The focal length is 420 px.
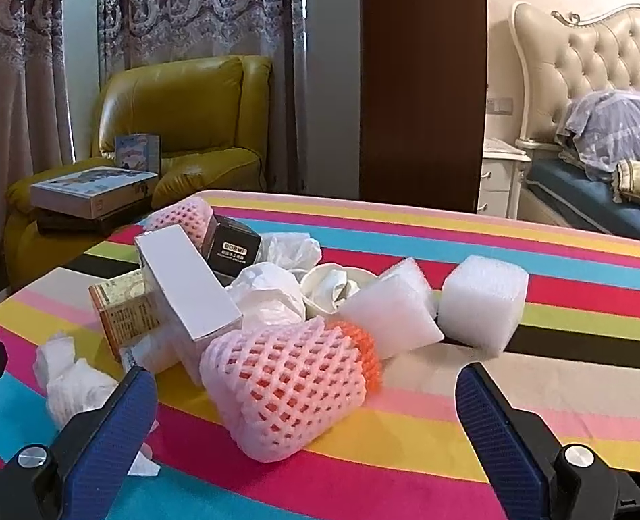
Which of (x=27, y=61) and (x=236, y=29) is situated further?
(x=236, y=29)

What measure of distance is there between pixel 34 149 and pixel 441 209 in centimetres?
182.2

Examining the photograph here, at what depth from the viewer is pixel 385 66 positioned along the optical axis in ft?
2.912

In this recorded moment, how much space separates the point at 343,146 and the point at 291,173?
340 mm

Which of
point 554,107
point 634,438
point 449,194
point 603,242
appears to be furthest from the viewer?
point 554,107

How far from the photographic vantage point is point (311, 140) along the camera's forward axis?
1961 millimetres

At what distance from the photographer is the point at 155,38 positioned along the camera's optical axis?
1937 millimetres

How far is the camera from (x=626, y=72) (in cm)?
172.1

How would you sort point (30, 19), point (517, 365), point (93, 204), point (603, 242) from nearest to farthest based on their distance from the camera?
1. point (517, 365)
2. point (603, 242)
3. point (93, 204)
4. point (30, 19)

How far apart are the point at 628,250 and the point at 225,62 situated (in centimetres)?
179.9

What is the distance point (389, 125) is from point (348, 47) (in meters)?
1.000

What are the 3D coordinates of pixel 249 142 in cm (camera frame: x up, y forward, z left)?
(53.3, 182.2, 31.7)

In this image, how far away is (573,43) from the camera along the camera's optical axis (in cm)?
170.9

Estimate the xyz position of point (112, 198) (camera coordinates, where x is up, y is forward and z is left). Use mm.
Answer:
(208, 1265, 691)

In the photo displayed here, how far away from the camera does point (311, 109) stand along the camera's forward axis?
6.208ft

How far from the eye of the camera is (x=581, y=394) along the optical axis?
0.841 ft

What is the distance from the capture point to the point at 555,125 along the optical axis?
1874 mm

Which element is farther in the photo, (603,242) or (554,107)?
(554,107)

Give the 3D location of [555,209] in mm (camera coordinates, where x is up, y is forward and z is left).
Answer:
(238, 1712, -1096)

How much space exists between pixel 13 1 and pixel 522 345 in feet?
7.124

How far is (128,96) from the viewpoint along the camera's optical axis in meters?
1.784

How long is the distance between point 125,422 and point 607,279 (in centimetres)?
47.8
